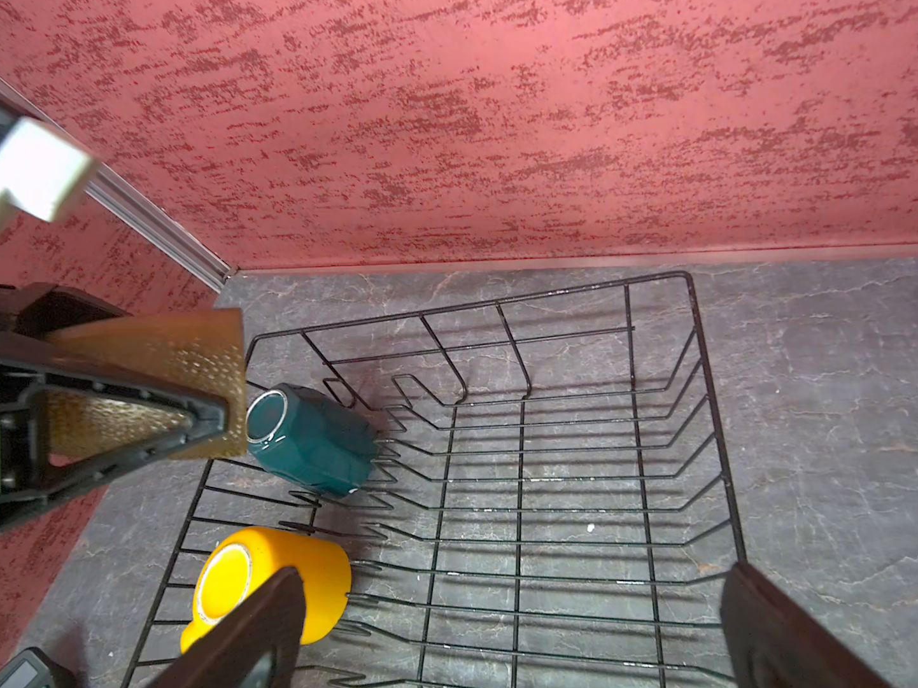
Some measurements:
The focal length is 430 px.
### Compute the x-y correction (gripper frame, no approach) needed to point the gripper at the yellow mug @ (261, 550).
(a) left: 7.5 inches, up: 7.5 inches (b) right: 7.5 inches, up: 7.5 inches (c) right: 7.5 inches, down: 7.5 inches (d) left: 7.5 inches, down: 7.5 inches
d

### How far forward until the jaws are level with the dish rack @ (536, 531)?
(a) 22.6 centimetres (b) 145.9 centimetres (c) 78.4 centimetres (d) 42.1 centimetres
a

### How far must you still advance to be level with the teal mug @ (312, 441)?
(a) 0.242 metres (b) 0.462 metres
a

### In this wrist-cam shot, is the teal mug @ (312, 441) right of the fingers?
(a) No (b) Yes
a

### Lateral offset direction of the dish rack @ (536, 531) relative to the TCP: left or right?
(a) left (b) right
b

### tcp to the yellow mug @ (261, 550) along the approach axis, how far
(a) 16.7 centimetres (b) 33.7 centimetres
a

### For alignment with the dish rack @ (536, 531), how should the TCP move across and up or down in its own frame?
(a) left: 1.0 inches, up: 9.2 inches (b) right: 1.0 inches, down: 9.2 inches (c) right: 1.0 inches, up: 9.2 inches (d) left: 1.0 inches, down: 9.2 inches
b

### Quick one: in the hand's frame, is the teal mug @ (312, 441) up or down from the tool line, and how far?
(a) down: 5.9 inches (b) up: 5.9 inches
a

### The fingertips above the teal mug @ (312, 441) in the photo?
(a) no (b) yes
a

